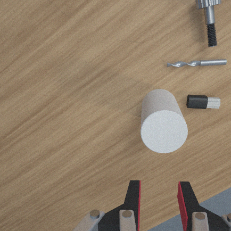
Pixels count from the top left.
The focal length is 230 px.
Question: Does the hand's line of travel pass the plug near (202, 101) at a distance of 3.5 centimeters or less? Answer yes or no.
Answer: No

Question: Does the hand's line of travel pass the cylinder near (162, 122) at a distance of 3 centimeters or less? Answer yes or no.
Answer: Yes

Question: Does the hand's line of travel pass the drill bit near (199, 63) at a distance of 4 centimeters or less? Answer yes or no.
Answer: No

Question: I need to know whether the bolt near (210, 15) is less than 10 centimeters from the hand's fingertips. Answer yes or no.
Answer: No

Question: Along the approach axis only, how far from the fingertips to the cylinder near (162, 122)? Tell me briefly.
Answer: The approach-axis offset between the TCP and the cylinder near (162, 122) is 7.2 centimeters.

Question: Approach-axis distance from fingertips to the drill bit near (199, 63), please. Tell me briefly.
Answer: The gripper's remaining advance to be level with the drill bit near (199, 63) is 14.6 centimeters.

